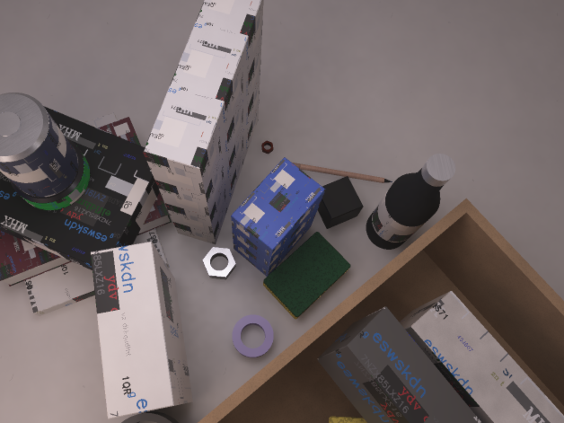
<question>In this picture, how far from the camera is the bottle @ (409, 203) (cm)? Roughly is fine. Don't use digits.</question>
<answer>Sixty-four centimetres.</answer>
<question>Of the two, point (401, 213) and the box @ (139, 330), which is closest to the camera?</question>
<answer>The box @ (139, 330).</answer>
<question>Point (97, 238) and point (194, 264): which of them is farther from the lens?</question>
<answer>Point (194, 264).</answer>
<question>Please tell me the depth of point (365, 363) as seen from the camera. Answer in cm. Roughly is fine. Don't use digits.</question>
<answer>Fifty-seven centimetres.</answer>
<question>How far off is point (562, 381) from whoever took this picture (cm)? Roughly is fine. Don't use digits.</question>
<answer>Seventy centimetres.</answer>
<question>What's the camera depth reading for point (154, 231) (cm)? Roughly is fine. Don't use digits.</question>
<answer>Seventy-five centimetres.</answer>
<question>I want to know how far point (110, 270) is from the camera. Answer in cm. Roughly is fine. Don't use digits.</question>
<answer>Fifty-six centimetres.</answer>
